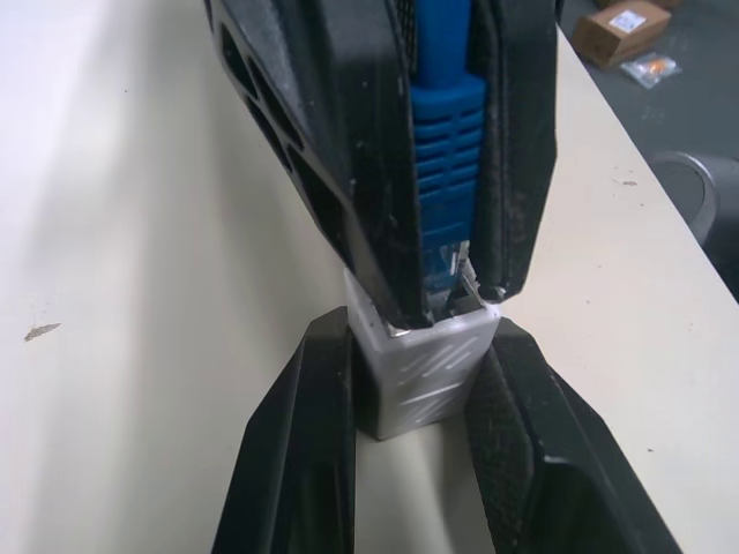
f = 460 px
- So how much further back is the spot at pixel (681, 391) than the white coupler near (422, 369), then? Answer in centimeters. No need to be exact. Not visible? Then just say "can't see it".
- Looks like 3 centimeters.
